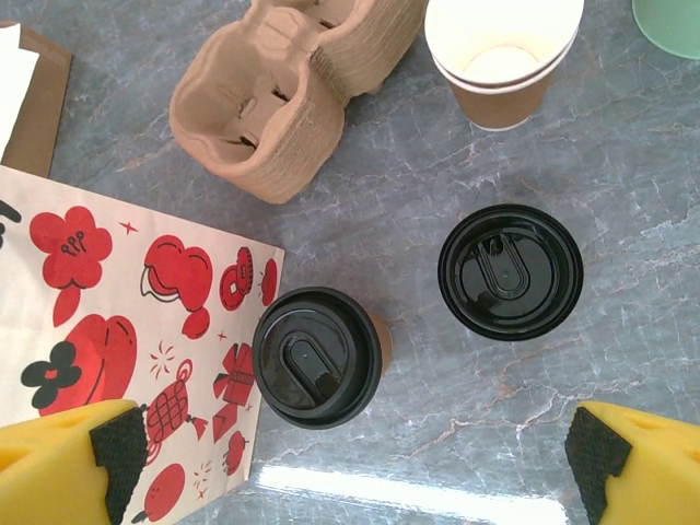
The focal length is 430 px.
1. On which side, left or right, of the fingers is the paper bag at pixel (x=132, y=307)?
Left.
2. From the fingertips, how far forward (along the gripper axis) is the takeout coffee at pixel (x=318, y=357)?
14.1 centimetres.
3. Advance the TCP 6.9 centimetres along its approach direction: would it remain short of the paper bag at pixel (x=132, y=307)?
Yes.
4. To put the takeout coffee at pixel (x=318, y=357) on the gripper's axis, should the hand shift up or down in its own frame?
Down.
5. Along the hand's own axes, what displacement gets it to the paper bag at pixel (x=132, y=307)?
Left: 12.5 centimetres, down: 5.7 centimetres, forward: 13.5 centimetres.
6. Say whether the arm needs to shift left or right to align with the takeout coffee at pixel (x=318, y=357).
Left.
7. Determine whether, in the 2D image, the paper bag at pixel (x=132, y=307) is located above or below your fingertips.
Above.
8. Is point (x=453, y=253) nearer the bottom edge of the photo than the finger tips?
No.
